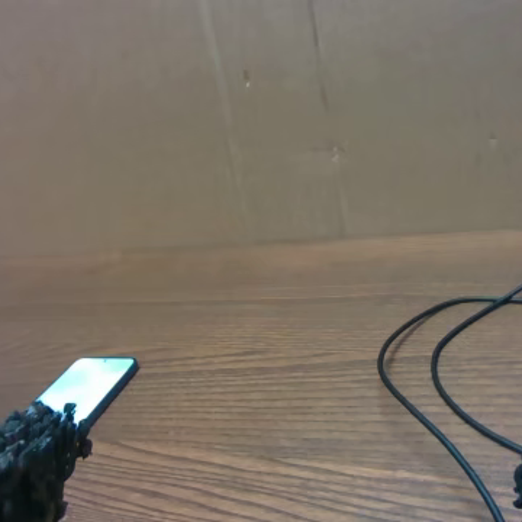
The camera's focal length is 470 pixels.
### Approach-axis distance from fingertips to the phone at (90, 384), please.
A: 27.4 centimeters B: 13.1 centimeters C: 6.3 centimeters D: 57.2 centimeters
A: 27.4 centimeters

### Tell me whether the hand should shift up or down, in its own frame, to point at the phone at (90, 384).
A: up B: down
B: down

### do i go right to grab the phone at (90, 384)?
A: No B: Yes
A: No

